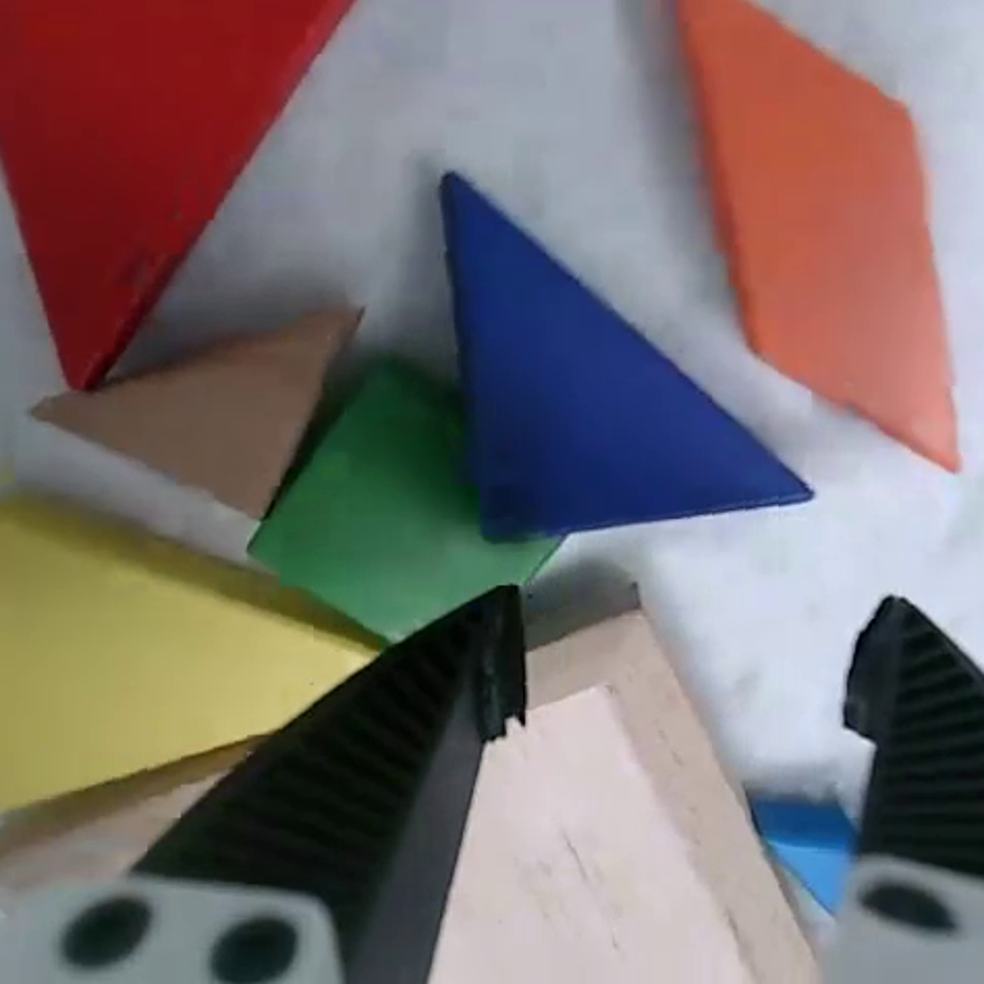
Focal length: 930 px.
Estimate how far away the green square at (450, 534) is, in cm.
13.0
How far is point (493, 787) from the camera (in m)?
0.16
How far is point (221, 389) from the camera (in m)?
0.12
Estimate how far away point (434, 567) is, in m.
0.13
